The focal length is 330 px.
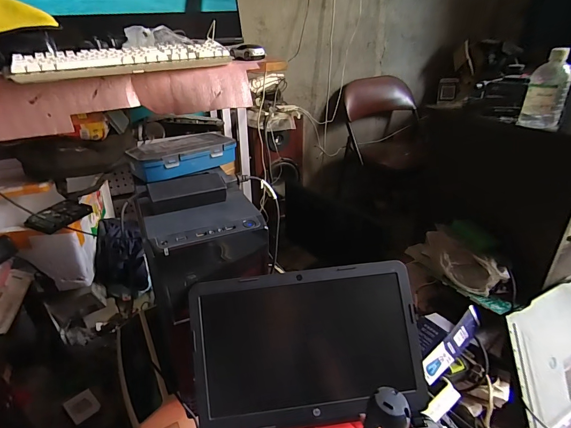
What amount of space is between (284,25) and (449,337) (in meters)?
1.204

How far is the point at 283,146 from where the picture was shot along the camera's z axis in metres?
1.291

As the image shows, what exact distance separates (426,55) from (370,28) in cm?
27.6

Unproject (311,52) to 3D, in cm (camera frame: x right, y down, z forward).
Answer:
(10.4, -66.8, 136.8)

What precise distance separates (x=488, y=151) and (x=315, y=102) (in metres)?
0.844

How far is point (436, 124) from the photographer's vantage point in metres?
0.985

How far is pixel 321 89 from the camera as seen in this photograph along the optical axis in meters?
1.471

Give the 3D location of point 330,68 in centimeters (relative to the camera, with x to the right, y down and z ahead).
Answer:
(18.6, -61.6, 141.0)

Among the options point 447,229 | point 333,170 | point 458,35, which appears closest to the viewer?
point 447,229

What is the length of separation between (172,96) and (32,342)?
79.6cm

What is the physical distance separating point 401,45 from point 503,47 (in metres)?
0.360

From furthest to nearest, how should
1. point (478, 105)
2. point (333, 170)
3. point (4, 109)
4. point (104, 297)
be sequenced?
point (333, 170)
point (104, 297)
point (478, 105)
point (4, 109)

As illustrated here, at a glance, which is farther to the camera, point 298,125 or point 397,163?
point 397,163

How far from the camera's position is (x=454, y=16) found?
1275 millimetres

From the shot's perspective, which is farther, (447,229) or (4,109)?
(447,229)

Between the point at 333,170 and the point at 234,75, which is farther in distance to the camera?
the point at 333,170

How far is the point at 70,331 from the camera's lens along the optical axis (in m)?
1.098

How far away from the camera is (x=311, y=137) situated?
1.573 meters

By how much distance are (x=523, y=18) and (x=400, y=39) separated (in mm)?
409

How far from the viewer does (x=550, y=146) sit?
0.675 metres

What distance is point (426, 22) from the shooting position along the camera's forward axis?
4.317ft

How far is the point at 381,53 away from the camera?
1.386 m

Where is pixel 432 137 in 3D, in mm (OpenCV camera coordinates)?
(438, -229, 1017)
